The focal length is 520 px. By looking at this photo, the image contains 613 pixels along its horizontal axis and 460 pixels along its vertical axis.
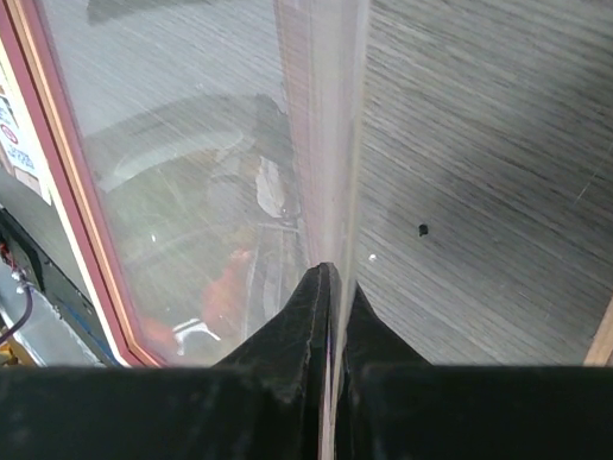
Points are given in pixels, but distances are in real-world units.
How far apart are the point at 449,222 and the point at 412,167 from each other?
1.9 centimetres

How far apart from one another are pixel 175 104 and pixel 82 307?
36.8 centimetres

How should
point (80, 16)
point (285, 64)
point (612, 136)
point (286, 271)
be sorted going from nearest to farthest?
1. point (612, 136)
2. point (285, 64)
3. point (286, 271)
4. point (80, 16)

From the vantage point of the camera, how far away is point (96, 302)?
0.380 m

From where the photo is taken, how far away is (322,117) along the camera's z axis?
0.159m

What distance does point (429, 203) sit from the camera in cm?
14.4

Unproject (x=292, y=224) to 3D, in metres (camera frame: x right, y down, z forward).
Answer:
(-0.005, -0.002, 0.196)

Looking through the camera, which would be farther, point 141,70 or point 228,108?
point 141,70

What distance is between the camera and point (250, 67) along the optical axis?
172 millimetres

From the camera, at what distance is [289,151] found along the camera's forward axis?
17.8 cm

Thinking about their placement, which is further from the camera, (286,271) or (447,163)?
(286,271)

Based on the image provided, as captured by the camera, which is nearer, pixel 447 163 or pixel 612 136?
pixel 612 136

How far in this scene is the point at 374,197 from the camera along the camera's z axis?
15.9 cm

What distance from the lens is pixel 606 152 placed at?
0.103m

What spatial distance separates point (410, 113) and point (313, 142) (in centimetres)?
4.1

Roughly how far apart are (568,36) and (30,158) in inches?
15.34

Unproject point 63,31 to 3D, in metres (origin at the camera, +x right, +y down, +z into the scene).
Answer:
(-0.120, -0.098, 0.260)

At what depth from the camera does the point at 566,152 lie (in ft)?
0.359

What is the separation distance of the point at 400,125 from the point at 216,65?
3.14 inches

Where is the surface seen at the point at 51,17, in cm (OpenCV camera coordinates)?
(-12.6, -10.6, 26.2)

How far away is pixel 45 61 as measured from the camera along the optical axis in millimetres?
284

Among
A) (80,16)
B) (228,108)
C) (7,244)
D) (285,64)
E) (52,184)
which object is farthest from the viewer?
(7,244)

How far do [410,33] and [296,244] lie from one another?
0.320 ft
